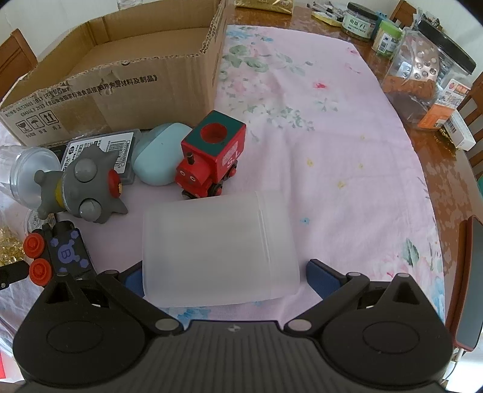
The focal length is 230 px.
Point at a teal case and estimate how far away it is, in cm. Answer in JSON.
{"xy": [160, 154], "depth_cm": 16.0}
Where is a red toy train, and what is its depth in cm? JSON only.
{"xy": [211, 157], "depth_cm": 12.8}
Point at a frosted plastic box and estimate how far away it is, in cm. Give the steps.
Location: (217, 251)
Edge pixels: (142, 258), (294, 242)
Size in the image = sqrt((294 - 142)**2 + (258 - 242)**2) = 153 px
Actual size ~ 8.2 cm
Distance from the camera = focal length * actual size / size in the image = 230 * 8.2 / 153 = 12.3 cm
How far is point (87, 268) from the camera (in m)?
0.121
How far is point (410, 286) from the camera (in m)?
0.066
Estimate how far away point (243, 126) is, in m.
0.138
